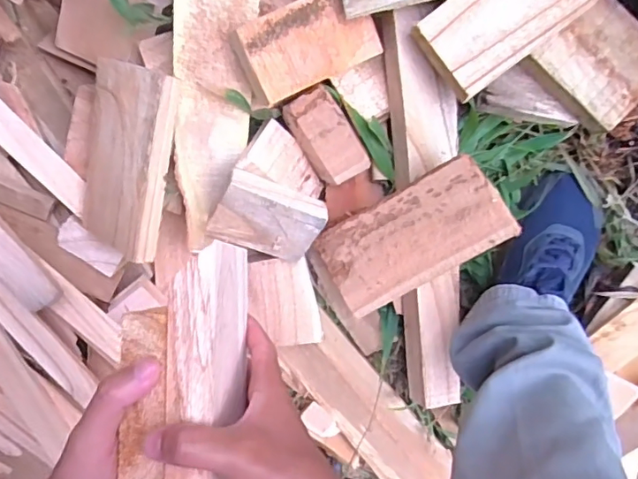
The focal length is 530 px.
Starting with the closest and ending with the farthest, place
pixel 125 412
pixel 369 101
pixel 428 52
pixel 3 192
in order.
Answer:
pixel 125 412
pixel 428 52
pixel 369 101
pixel 3 192

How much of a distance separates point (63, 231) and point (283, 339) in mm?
327

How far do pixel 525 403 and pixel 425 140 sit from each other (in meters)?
0.29

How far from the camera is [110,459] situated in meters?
0.31

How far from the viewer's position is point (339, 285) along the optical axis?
660mm

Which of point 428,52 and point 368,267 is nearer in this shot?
point 428,52

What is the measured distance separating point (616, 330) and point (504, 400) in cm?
22.9

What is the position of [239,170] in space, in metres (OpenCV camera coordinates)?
(-0.091, -0.080, 0.614)

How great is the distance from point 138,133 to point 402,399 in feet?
1.65

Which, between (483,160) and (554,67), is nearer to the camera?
(554,67)

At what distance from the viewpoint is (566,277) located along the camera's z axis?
24.46 inches

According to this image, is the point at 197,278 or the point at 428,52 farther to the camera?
the point at 428,52

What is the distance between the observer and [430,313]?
2.146 feet

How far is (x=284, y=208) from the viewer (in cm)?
61.6

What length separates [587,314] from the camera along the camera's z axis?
2.172ft

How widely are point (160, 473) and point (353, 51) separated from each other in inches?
17.07

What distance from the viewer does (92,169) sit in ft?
2.10

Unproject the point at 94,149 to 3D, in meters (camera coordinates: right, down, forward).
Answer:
(-0.269, -0.107, 0.635)

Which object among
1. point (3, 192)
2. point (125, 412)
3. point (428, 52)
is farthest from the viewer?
point (3, 192)

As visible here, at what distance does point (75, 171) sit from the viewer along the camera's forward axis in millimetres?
663

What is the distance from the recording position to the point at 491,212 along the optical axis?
0.54 m

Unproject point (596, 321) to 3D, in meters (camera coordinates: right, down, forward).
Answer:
(0.341, 0.101, 0.654)

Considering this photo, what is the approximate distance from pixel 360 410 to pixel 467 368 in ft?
0.77
